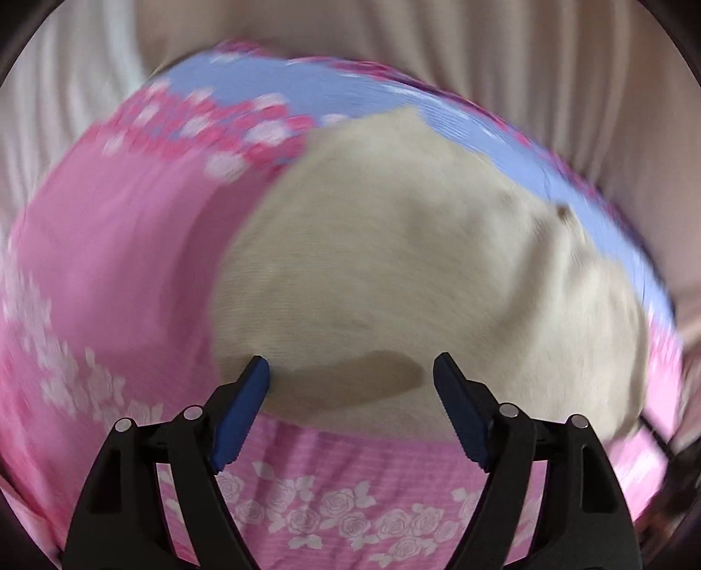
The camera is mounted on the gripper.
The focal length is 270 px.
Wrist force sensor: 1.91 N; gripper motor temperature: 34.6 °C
1. Taking depth into account, what's the distance between the cream knitted garment seen at [394, 272] and the spot at [269, 314], in cm? No need to be exact.
Roughly 7 centimetres.
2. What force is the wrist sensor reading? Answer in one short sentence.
The wrist force sensor reads 1.91 N.
3. Check whether the distance from the camera to the spot at [455, 348] is below 20 centimetres. Reply YES or NO.
YES
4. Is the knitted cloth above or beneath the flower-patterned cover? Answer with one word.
Above
5. How long would a straight line from the spot at [529, 422] to the spot at [399, 201] be, in cm? No need to be exact.
Around 15 centimetres, point to point.
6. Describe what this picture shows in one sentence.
A two-fingered black gripper reaches towards a cream knitted cloth lying on a pink and blue cover with a floral pattern.
7. From where this photo was taken, how far away is the cream knitted garment seen at [394, 272], in cm? No need to be exact.
Maybe 15 centimetres.
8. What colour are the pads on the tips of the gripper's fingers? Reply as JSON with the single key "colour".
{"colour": "blue"}
